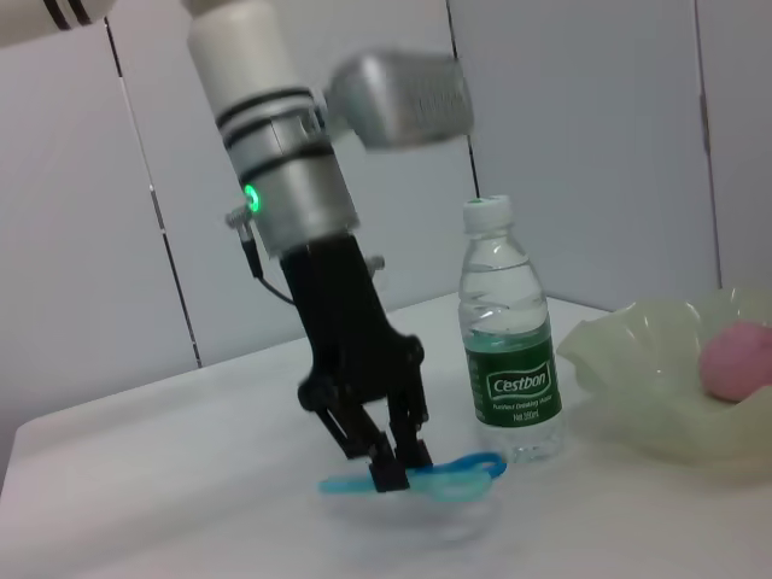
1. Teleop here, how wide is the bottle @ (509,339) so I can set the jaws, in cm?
5.8 cm.
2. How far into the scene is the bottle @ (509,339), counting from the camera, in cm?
47.2 cm.
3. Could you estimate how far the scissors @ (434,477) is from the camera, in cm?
39.3 cm.
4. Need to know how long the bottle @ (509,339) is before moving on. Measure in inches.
6.9 in.
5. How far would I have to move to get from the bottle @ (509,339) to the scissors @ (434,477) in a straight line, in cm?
11.7 cm.
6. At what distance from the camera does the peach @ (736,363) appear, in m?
0.509 m.
